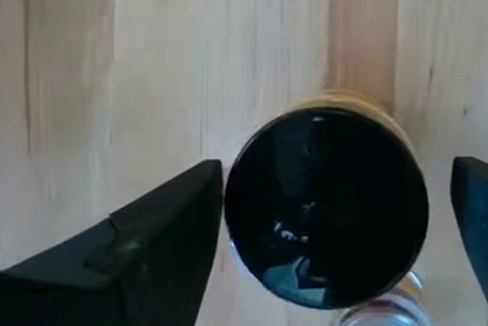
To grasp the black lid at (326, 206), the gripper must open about 0.048 m.
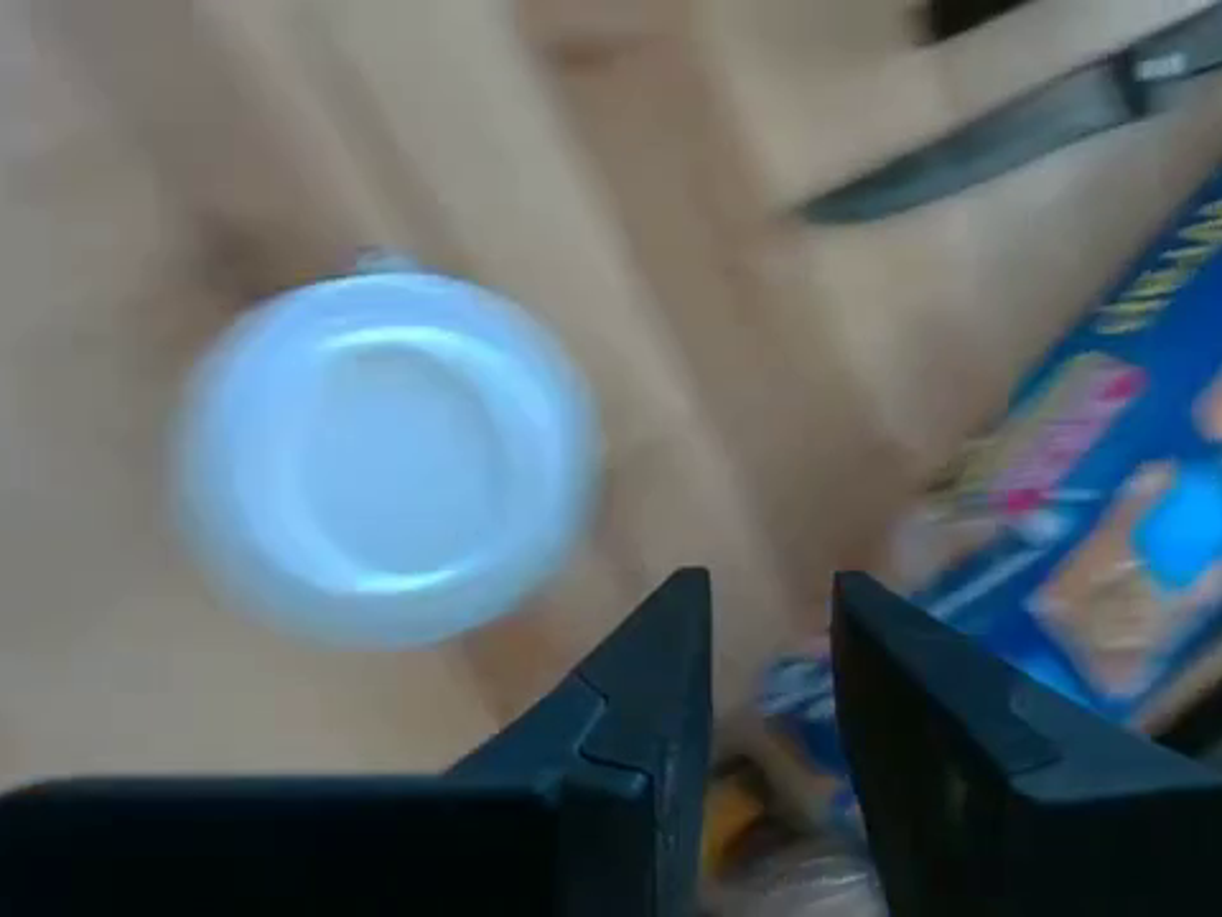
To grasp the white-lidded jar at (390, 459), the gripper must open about 0.096 m.
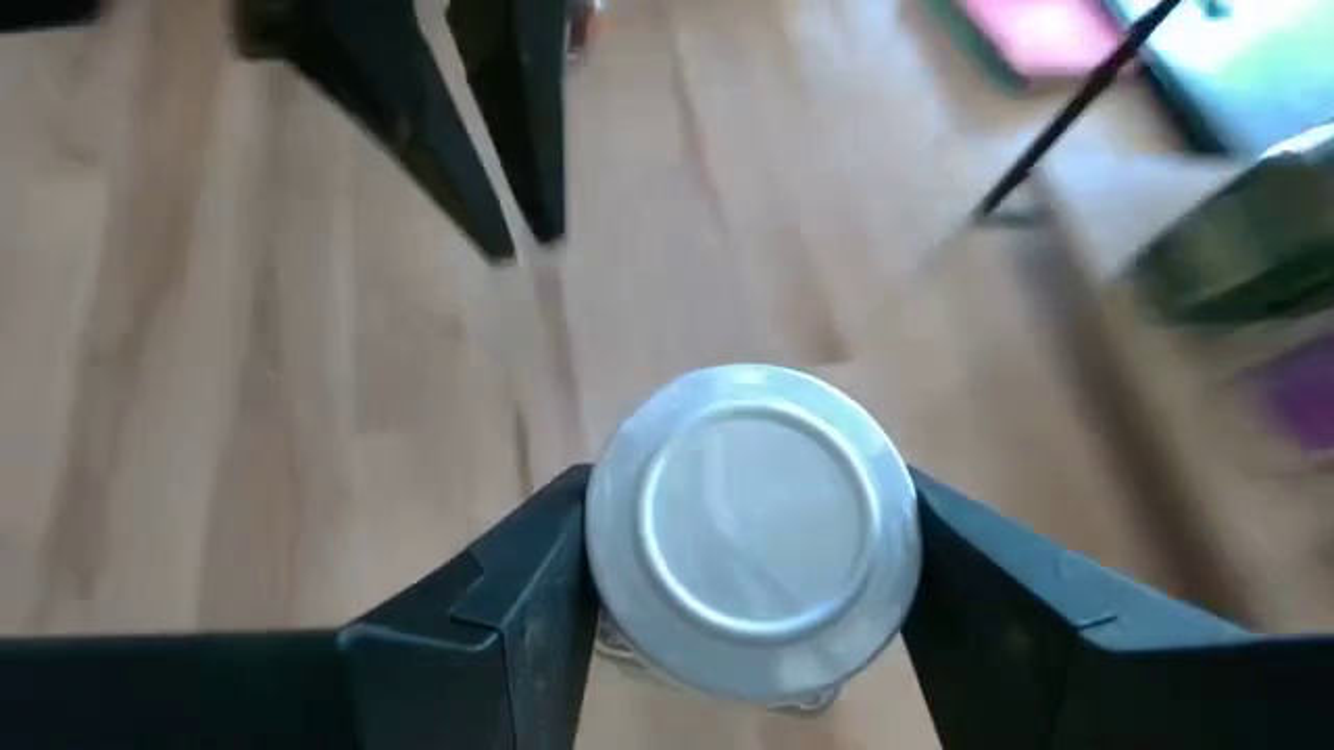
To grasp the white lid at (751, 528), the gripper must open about 0.042 m.
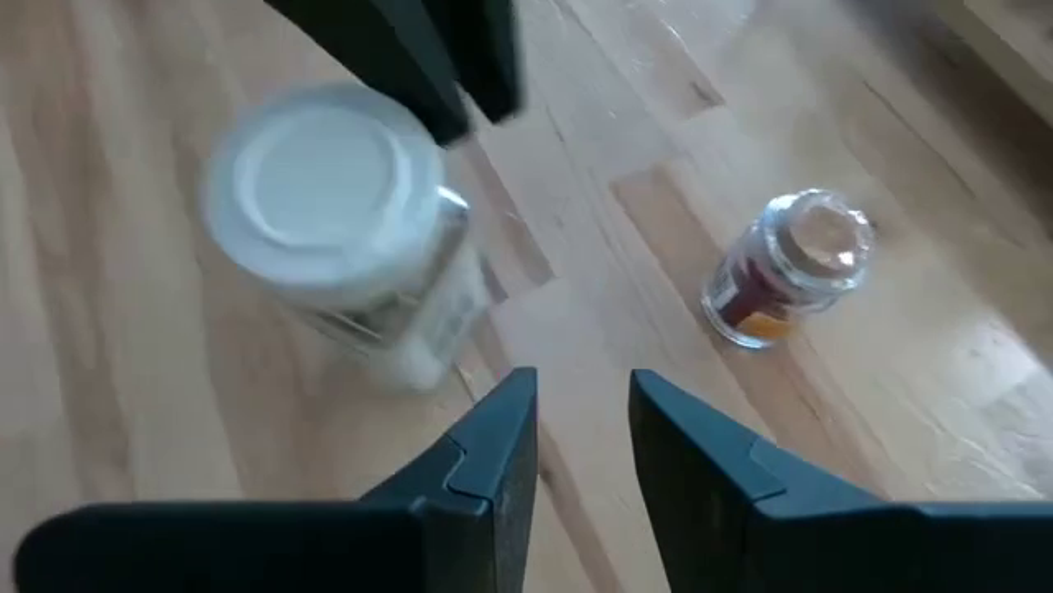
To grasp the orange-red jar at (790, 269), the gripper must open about 0.038 m.
